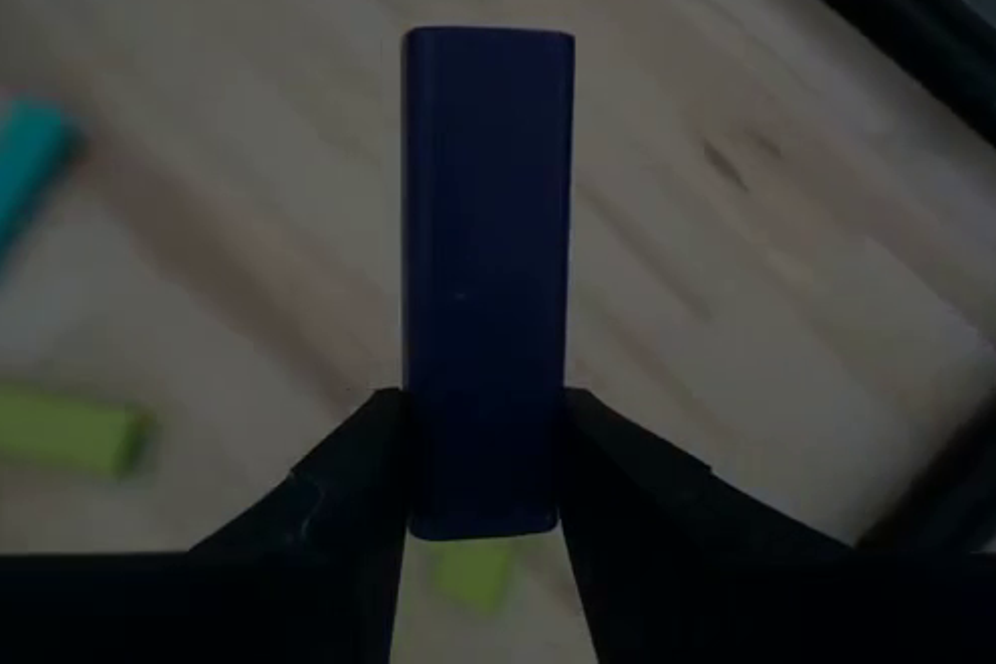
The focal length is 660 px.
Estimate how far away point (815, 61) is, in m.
0.27
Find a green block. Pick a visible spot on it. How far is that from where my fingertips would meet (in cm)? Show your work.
Where the fingertips would meet: pixel (483, 416), depth ≈ 10.9 cm
Green block: pixel (9, 421), depth ≈ 24.0 cm
Forward = object depth − fingertip depth = 24.0 − 10.9 = 13.1 cm
Right of the fingertips ≈ -16.3 cm
Down from the fingertips ≈ 2.5 cm
Total distance = √(forward² + right² + down²) = √(13.1² + (-16.3)² + 2.5²) = 21.1 cm
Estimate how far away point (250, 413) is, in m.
0.25
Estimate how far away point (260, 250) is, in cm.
26.2
